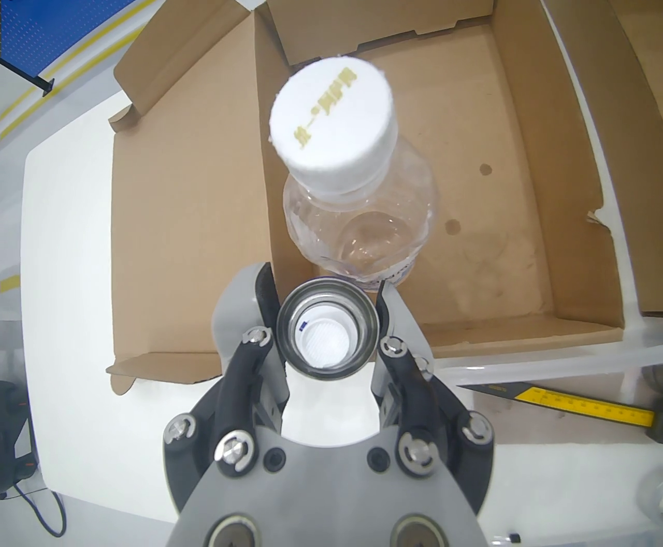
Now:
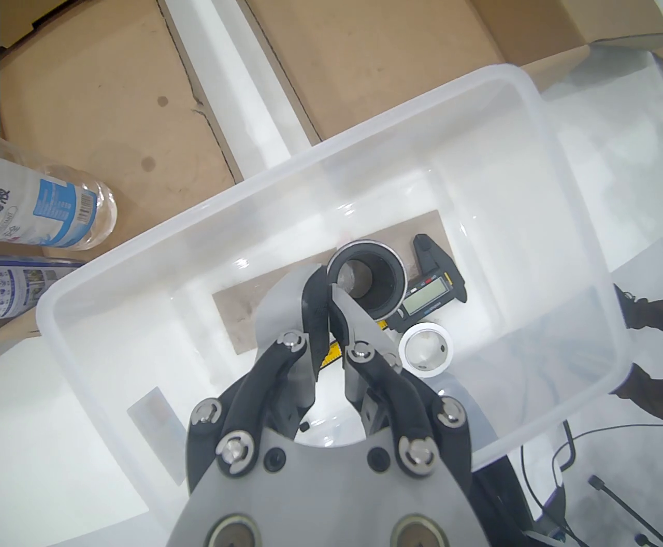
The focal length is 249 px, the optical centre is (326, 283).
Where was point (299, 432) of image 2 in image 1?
[505, 540]
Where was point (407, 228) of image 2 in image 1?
out of view
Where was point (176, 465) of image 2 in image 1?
out of view
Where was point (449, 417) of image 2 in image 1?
on the gripper
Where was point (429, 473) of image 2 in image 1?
on the gripper
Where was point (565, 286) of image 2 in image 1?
out of view
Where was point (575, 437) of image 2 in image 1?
out of view
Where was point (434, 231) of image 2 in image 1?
out of view
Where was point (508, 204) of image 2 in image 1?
out of view
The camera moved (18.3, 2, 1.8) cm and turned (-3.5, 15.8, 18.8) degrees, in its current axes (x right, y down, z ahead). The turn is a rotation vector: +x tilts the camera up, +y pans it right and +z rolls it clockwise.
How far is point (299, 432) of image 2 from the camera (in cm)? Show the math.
Match in image 1: (505, 540)
Lens distortion: too large to triangulate
Depth ≈ 22.6 cm
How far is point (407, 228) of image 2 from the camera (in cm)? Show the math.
Match in image 1: out of view, so can't triangulate
Depth ≈ 22.0 cm
